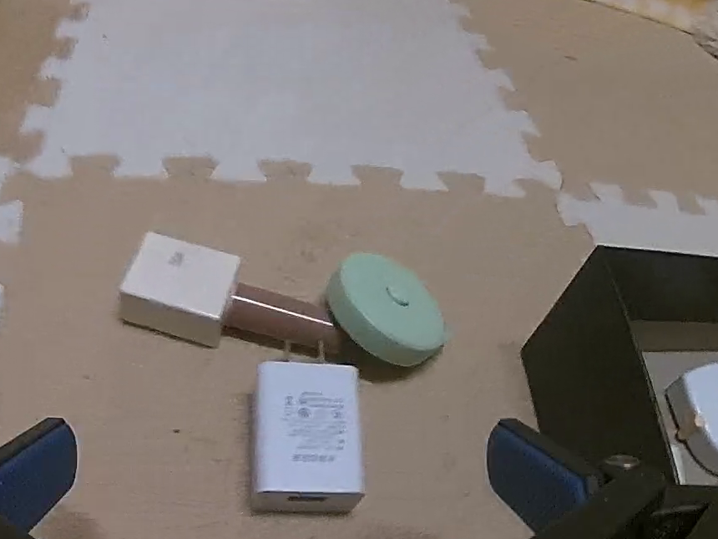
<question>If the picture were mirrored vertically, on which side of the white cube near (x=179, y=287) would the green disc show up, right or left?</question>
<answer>right</answer>
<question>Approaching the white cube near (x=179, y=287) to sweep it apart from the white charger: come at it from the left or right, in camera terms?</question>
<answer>right</answer>
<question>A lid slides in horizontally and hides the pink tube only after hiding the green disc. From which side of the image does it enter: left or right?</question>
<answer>right</answer>
